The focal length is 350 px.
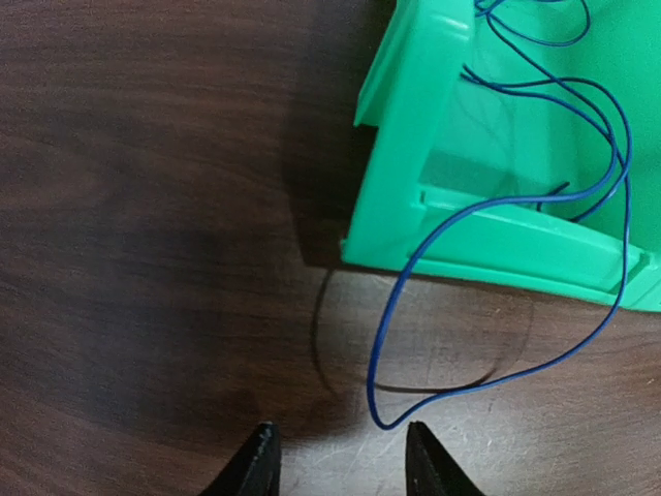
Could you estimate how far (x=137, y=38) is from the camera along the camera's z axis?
0.112 m

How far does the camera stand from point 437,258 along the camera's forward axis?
0.093 metres

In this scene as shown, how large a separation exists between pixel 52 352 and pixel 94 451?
0.146 ft

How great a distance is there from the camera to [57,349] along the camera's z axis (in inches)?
4.12

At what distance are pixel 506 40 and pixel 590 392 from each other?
0.181 m

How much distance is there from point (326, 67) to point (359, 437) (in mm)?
145

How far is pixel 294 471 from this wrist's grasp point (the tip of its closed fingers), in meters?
0.043

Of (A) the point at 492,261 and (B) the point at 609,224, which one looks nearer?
(A) the point at 492,261

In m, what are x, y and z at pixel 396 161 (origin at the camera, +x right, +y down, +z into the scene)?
(0.012, -0.020, 0.070)

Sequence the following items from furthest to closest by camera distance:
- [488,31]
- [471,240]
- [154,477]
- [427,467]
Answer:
[488,31] > [154,477] > [471,240] > [427,467]

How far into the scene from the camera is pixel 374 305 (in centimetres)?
12.4

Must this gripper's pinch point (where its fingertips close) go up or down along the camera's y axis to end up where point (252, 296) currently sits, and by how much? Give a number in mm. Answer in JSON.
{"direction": "up", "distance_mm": 40}

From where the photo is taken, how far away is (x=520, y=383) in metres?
0.133

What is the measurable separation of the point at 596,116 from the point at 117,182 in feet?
0.685

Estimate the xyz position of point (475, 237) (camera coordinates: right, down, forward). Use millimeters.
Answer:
(36, -6, 87)

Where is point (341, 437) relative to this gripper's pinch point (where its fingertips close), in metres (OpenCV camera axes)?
(0.000, 0.015, 0.027)

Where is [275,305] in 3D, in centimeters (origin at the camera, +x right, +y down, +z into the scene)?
(-2.2, 1.6, 11.9)

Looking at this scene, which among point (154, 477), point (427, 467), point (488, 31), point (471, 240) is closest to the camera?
point (427, 467)

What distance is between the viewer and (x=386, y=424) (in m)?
0.123

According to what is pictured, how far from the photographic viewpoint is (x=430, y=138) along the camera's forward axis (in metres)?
0.065

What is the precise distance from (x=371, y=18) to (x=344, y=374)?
14.8 cm

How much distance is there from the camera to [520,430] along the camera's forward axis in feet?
0.435

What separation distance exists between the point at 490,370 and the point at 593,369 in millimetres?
70

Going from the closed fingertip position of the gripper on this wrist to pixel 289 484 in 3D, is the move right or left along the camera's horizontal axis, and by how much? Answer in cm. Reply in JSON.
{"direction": "left", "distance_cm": 2.1}

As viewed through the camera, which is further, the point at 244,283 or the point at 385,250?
the point at 244,283

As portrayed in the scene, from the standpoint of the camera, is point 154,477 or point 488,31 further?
point 488,31

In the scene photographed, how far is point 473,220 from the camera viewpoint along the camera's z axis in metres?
0.084
